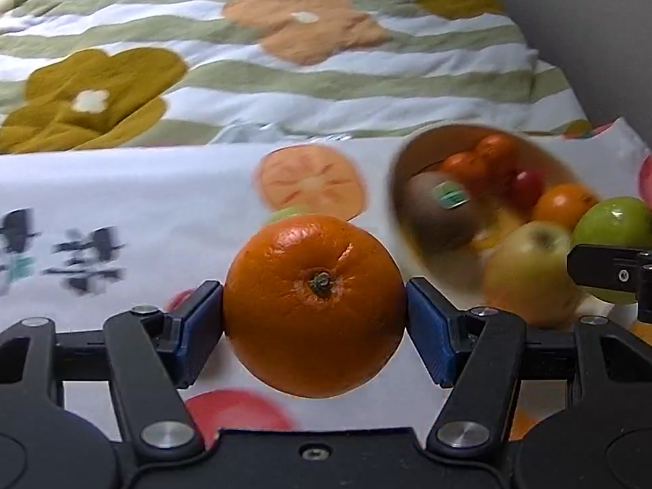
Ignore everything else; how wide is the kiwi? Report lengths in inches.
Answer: 1.8
